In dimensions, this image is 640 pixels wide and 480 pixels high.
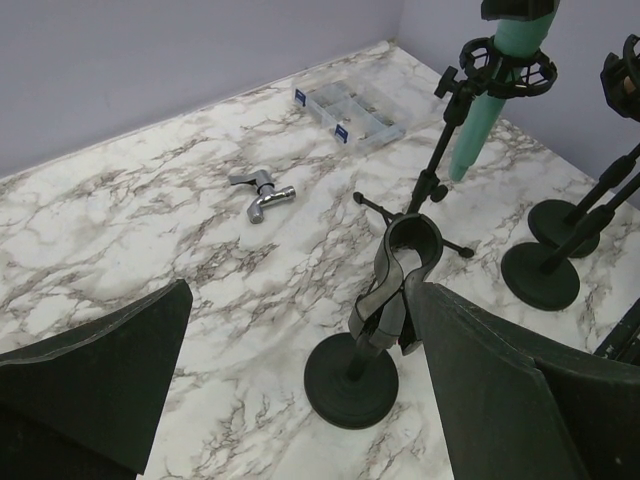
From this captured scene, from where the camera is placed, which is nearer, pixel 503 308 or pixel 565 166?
pixel 503 308

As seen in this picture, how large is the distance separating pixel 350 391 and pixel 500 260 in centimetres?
30.8

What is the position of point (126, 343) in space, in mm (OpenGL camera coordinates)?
(-51, -25, -100)

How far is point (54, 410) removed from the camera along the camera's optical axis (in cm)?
7.3

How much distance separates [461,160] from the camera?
1.598 ft

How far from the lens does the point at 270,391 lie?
44.1 cm

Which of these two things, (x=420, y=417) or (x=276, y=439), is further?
(x=420, y=417)

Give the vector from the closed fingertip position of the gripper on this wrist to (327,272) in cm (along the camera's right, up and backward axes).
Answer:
(1.3, -1.9, -39.0)

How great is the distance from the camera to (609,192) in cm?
69.2

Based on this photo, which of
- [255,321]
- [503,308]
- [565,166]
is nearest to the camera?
[255,321]

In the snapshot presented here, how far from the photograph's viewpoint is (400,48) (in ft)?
2.97

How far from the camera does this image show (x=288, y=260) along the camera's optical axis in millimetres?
544

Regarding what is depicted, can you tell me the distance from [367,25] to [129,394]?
3.065 ft

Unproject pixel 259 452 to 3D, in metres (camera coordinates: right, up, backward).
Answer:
(-0.066, -0.216, -0.405)

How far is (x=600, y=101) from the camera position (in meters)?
0.68

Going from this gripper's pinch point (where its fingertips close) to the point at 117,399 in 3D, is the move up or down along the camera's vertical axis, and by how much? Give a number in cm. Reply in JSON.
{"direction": "down", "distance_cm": 2.0}

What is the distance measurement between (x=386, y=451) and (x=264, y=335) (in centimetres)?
18.9

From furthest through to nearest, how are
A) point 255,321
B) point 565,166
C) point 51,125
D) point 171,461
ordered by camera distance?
1. point 565,166
2. point 51,125
3. point 255,321
4. point 171,461

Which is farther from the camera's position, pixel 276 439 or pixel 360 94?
pixel 360 94

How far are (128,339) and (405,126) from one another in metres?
0.71

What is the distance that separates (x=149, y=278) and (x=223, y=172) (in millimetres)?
211

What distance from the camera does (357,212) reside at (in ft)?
1.99

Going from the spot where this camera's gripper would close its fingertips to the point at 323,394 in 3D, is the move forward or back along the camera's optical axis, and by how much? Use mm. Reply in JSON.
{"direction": "forward", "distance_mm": 285}

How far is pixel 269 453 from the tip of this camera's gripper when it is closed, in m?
0.33

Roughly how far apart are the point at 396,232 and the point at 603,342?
1.366 ft

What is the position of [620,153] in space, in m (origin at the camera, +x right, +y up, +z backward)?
(0.534, 0.164, -0.694)

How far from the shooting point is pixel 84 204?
1.849 ft
